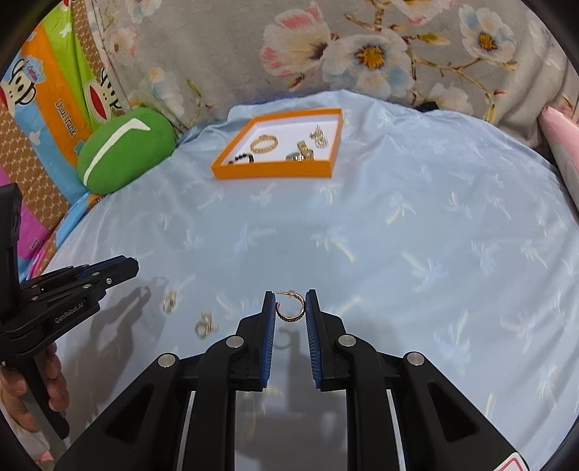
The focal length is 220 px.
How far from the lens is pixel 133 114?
20.45 inches

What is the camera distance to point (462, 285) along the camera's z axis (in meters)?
0.158

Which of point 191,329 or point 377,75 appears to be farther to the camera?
point 377,75

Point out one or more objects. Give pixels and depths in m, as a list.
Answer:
- sheet (169, 300): 0.206 m

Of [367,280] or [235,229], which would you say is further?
[235,229]

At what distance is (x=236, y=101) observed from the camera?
20.51 inches

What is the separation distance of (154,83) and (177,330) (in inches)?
27.43

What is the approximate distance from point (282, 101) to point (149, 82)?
43.8 centimetres

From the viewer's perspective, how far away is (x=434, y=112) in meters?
0.393

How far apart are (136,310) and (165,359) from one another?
0.194 metres

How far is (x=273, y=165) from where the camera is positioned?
0.323 m

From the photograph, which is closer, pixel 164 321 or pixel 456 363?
pixel 456 363

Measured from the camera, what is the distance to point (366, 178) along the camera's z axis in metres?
0.292

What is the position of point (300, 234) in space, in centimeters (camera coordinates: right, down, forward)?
(1.1, -0.9, 24.1)

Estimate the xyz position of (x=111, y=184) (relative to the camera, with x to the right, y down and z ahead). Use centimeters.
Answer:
(-53.0, -17.3, 48.8)

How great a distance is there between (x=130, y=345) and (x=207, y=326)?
0.323 ft

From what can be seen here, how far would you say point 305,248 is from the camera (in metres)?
0.226

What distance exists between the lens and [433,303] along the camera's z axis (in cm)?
15.6
